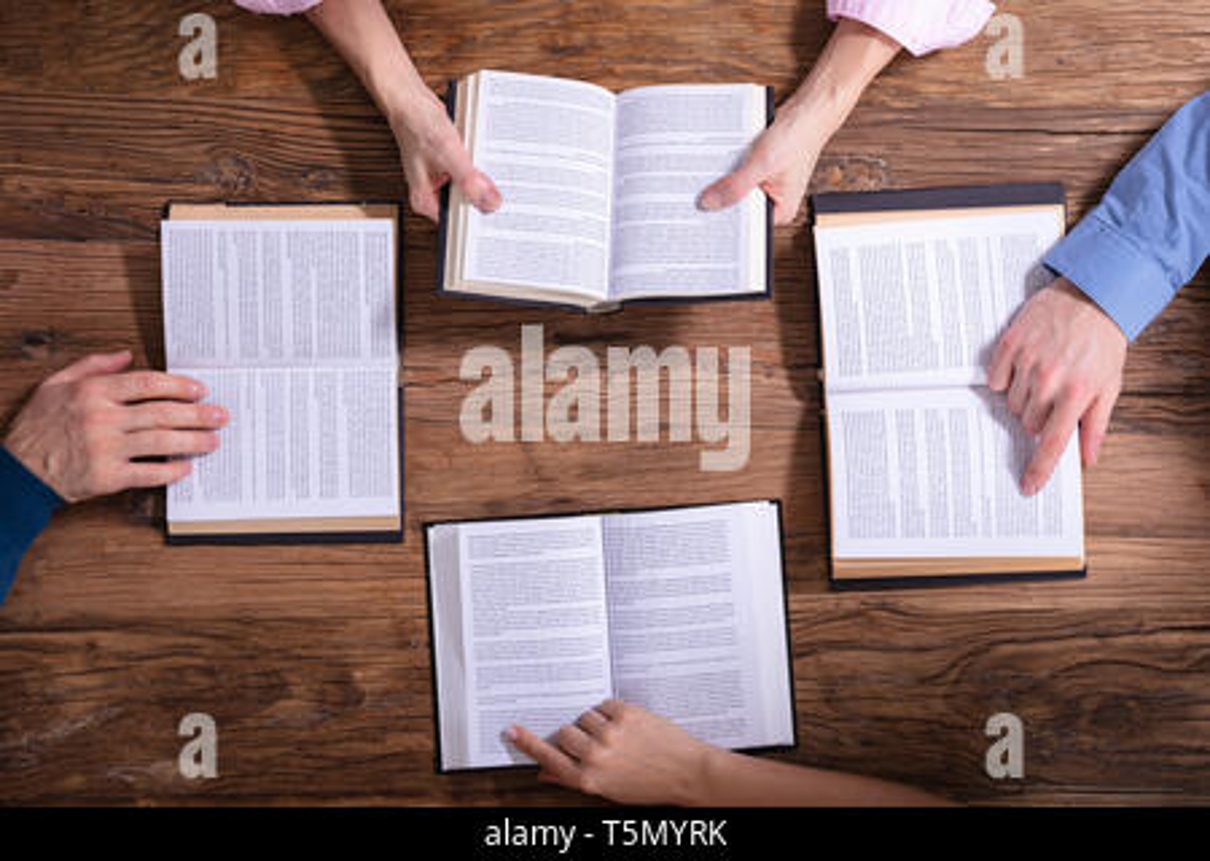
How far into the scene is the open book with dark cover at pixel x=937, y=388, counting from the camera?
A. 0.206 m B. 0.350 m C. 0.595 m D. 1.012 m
D
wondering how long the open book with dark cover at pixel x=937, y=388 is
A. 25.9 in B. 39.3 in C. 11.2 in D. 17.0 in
C
